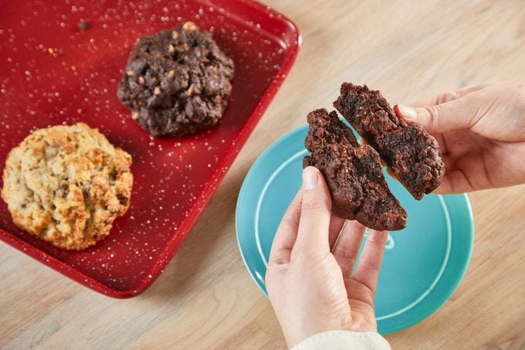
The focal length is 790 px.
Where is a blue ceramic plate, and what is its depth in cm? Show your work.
Pixel: (404, 255)
Edges: (242, 190), (462, 273)
Size in the image = √((462 − 242)² + (273 − 190)²) = 235 px
Actual size ≈ 17.5 cm
Depth = focal length × actual size / size in the image = 790 × 17.5 / 235 = 58.8 cm
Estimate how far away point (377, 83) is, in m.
0.650
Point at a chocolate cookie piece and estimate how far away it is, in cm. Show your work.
Pixel: (352, 174)
Edges: (309, 113), (391, 229)
Size in the image = √((391 − 309)² + (229 − 113)²) = 142 px
Actual size ≈ 8.7 cm
Depth = focal length × actual size / size in the image = 790 × 8.7 / 142 = 48.4 cm
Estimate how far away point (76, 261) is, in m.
0.586
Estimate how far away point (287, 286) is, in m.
0.475
